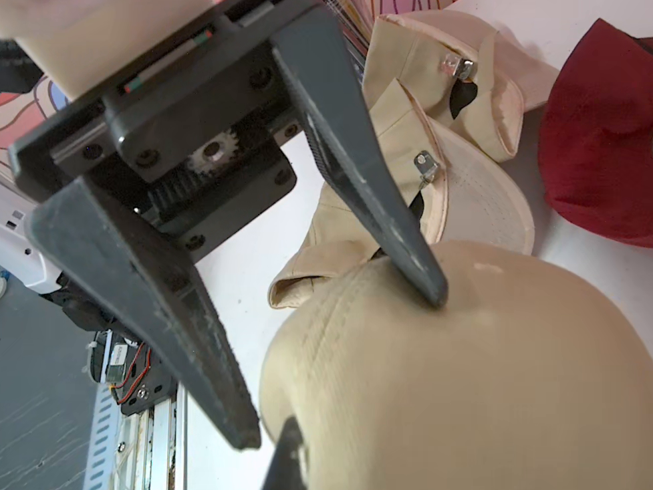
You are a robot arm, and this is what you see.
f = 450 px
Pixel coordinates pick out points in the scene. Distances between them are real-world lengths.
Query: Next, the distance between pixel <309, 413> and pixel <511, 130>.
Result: 35cm
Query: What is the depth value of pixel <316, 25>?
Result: 13cm
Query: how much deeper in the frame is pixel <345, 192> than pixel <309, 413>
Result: 5cm
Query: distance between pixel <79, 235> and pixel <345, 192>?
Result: 7cm
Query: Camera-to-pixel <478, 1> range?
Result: 60cm
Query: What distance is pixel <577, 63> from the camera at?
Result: 38cm
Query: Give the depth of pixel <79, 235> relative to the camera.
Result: 12cm
